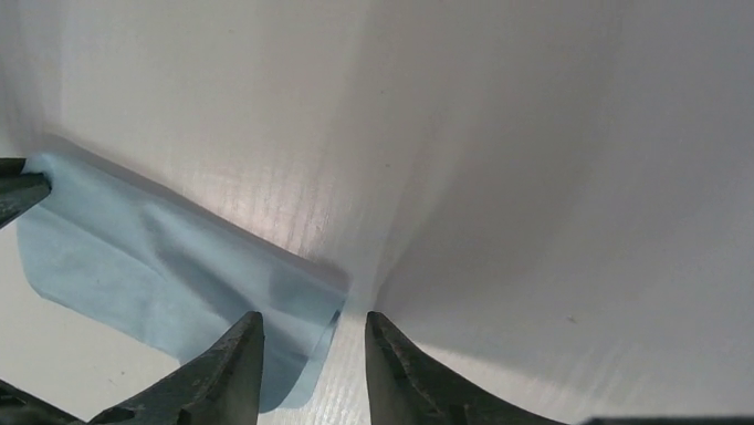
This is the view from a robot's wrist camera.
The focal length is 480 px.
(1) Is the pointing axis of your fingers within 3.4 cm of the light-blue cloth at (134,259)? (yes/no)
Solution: no
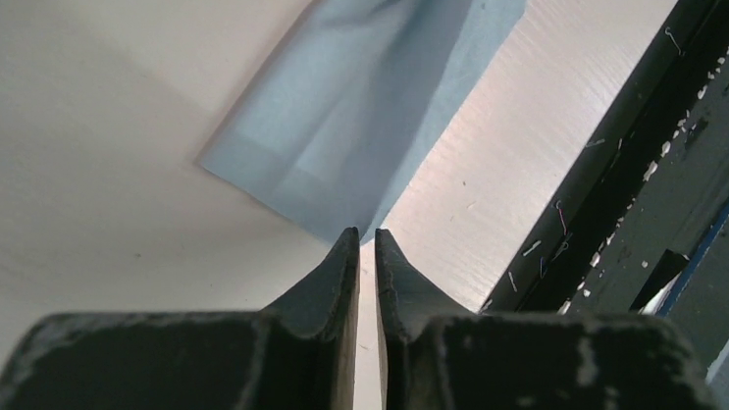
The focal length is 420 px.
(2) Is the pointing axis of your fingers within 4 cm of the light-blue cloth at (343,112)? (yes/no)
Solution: yes
